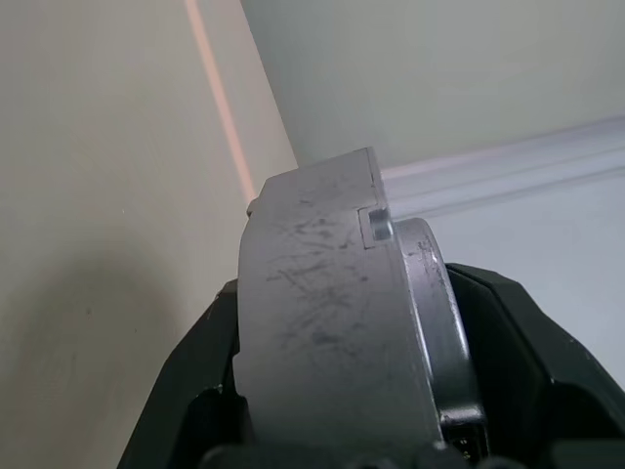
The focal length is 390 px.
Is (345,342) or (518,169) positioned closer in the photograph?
(345,342)

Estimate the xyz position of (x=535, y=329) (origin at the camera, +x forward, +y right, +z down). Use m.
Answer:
(0.065, 0.038, 0.016)

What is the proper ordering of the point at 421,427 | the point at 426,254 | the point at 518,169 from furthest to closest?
the point at 518,169, the point at 426,254, the point at 421,427

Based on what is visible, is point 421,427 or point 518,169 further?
point 518,169

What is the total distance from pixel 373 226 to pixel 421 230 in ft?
0.058

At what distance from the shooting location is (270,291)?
67 millimetres

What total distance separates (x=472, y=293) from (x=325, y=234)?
0.108ft

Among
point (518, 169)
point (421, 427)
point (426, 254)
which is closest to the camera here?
point (421, 427)

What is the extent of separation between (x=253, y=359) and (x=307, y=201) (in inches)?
1.30

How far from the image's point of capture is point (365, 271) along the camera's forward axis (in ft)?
0.216

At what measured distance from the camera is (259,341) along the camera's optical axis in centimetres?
6.4

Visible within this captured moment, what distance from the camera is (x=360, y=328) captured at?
0.062 metres

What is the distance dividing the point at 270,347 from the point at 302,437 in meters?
0.015

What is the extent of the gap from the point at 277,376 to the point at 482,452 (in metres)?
0.039

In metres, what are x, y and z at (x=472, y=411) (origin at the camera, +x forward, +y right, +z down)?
(0.065, 0.027, 0.029)

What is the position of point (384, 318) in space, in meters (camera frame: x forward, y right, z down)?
(0.062, 0.011, 0.013)

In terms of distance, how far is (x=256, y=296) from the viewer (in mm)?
67

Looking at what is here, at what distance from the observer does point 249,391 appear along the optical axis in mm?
62

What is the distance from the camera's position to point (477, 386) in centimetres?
6.6

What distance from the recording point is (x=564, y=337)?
0.064 meters

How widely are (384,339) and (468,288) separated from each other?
0.092ft

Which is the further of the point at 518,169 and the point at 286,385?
the point at 518,169

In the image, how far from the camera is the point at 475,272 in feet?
0.273
